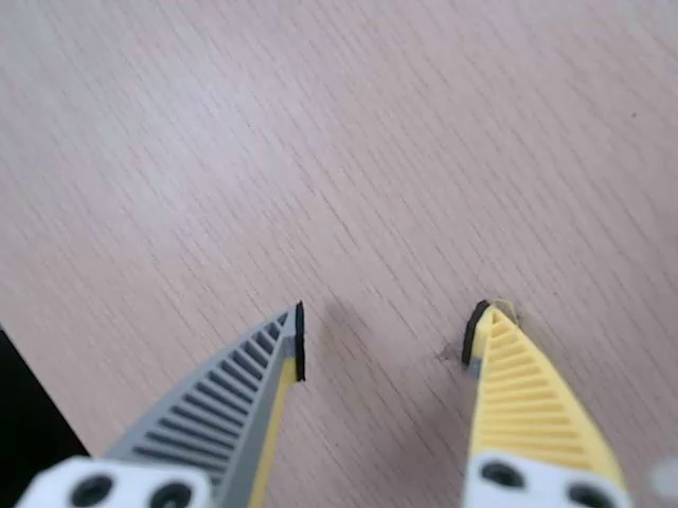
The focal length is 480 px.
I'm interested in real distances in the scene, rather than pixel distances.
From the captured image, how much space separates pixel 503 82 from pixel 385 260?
0.166 feet

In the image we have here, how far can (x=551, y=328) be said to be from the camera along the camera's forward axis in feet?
0.391

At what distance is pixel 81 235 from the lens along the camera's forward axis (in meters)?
0.135

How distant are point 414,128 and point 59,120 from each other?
0.095 metres

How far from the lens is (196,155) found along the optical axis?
0.126 m

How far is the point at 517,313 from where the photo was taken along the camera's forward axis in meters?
0.120

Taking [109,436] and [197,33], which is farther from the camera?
[109,436]

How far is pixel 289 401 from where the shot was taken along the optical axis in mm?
133

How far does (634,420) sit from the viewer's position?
0.119 metres

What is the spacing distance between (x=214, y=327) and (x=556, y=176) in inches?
3.76

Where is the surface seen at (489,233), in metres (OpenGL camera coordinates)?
(0.040, 0.004, -0.118)

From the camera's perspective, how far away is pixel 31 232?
0.451 ft

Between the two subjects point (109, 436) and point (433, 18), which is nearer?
point (433, 18)

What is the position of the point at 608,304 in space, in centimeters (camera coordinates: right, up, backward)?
(6.8, -1.4, -11.6)

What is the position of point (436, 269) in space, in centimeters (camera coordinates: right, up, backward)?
(2.8, -0.5, -12.1)

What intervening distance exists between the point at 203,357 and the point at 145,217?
42 millimetres

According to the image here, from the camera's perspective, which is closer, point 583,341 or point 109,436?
point 583,341

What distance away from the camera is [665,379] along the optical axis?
0.383ft

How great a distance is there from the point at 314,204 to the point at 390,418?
0.061 m

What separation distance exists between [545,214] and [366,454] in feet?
0.257

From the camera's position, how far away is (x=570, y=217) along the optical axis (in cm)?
11.5
